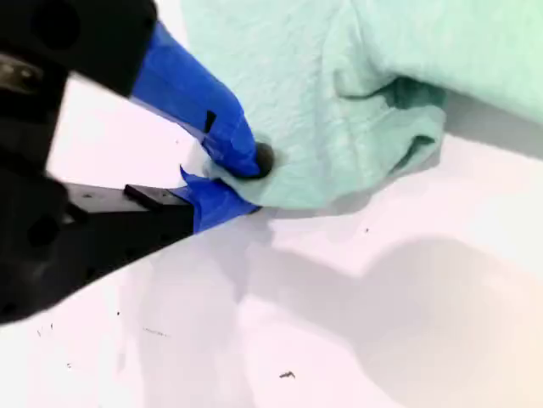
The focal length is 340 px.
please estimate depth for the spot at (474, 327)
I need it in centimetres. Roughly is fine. ~8 cm.
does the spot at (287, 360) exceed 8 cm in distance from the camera Yes.
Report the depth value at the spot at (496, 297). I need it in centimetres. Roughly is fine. ~8 cm.
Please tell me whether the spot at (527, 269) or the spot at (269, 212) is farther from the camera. The spot at (269, 212).
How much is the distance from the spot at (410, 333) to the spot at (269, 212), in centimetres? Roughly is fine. ~6 cm.
